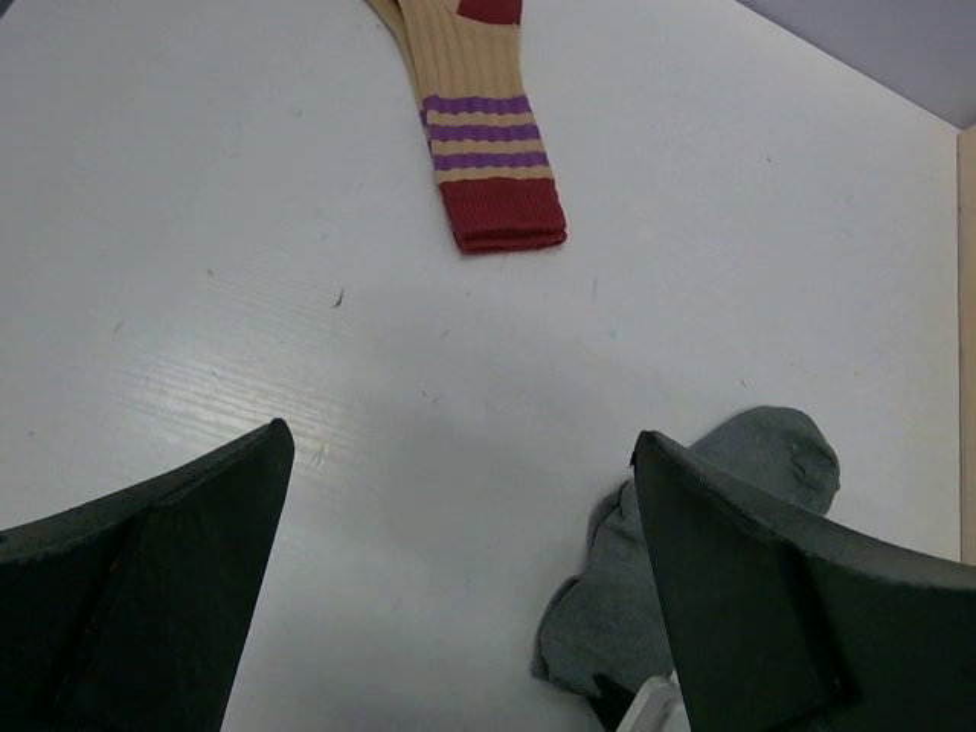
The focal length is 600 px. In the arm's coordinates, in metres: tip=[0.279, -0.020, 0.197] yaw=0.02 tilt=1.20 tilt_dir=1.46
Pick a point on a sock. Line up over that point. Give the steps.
Sock: pixel (601, 626)
Spot straight below the gripper: (362, 497)
Error right in the picture ~ 0.137 m
Error up in the picture ~ -0.066 m
Picture right, in the arm's axes = (cos(yaw), sin(yaw)) = (cos(0.02), sin(0.02)) = (1.000, 0.020)
Picture up, in the arm's axes = (-sin(yaw), cos(yaw)) = (-0.020, 1.000)
Move = error right * picture right + error up * picture up = 0.137 * (1.000, 0.020) + (-0.066) * (-0.020, 1.000) = (0.138, -0.063) m
Target = tip + move = (0.279, -0.020) + (0.138, -0.063) = (0.417, -0.083) m
Length of the move = sqrt(0.138**2 + (-0.063)**2) = 0.152 m
Lined up before moving (within 0.02 m)? 0.152 >= 0.02, so no
